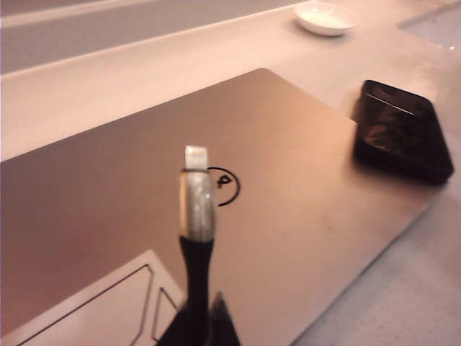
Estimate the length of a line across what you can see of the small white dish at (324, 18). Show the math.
True size ≈ 9.6 cm
Edge pixels: (296, 14), (356, 24)
Apparent size = √((356 − 296)² + (24 − 14)²) = 61 px
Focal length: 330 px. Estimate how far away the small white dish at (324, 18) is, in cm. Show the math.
Distance from the camera = focal length × true size / apparent size = 330 × 9.6 / 61 = 51.9 cm
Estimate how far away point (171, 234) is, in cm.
21.4
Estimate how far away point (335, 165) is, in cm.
27.4
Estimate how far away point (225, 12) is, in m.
0.50
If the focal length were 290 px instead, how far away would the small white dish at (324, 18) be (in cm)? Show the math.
Distance from the camera = focal length × true size / apparent size = 290 × 9.6 / 61 = 45.6 cm
